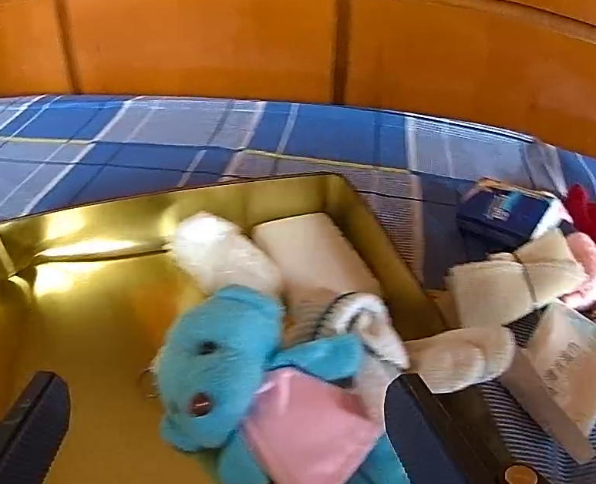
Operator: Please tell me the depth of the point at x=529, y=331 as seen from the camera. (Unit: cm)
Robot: approx. 28.4 cm
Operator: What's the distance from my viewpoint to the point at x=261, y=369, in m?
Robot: approx. 0.197 m
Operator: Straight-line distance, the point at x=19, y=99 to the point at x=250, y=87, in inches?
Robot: approx. 14.1 in
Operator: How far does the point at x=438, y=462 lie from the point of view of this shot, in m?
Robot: approx. 0.082 m
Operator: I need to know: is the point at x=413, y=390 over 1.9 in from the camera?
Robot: yes
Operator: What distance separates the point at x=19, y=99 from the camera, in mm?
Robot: approx. 605 mm
